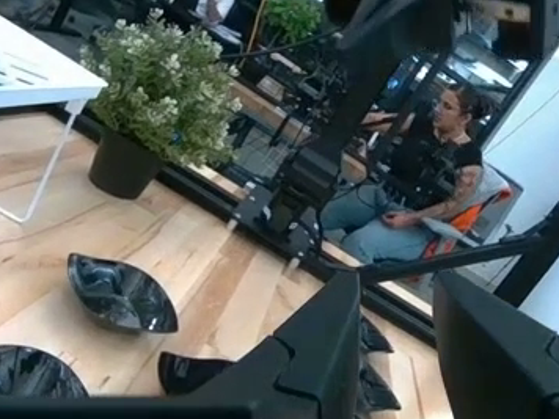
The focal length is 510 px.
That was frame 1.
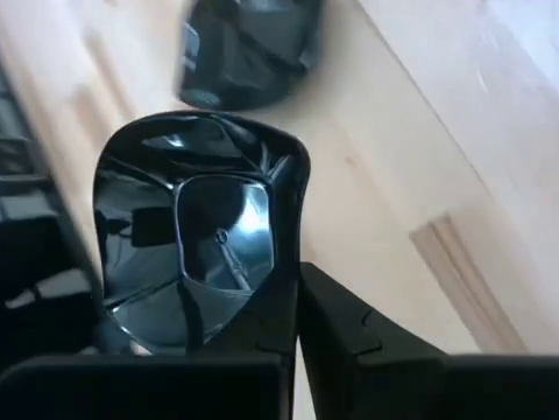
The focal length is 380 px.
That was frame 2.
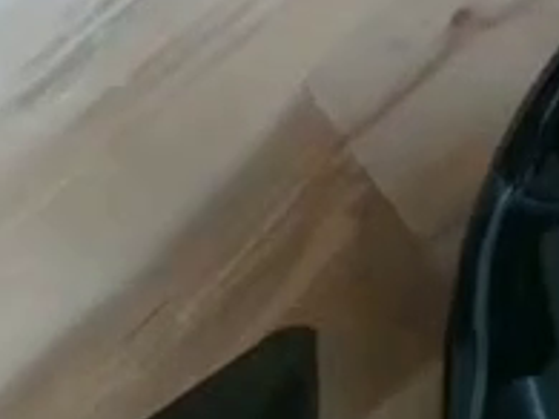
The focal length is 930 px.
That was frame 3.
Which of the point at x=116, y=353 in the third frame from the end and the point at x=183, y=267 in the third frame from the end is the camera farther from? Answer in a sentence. Between the point at x=183, y=267 in the third frame from the end and the point at x=116, y=353 in the third frame from the end, the one that lies farther from the camera is the point at x=183, y=267 in the third frame from the end.
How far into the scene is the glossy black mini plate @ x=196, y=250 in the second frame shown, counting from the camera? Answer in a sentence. Looking through the camera, the glossy black mini plate @ x=196, y=250 in the second frame shown is about 127 millimetres away.
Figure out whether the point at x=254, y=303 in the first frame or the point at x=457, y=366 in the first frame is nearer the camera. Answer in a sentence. Between the point at x=457, y=366 in the first frame and the point at x=254, y=303 in the first frame, the one closer to the camera is the point at x=457, y=366 in the first frame.
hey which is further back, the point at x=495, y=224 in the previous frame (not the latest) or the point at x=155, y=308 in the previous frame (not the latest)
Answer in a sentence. Depth comparison of the point at x=495, y=224 in the previous frame (not the latest) and the point at x=155, y=308 in the previous frame (not the latest): the farther is the point at x=495, y=224 in the previous frame (not the latest).
